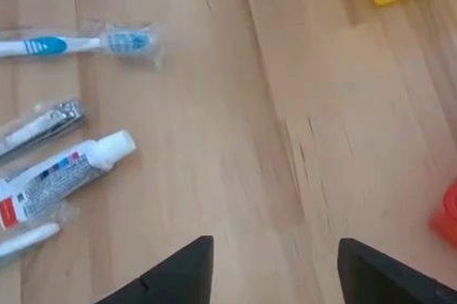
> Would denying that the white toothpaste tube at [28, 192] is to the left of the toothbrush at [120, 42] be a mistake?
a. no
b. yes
b.
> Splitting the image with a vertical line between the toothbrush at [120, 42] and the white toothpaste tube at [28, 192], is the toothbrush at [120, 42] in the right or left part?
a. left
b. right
b.
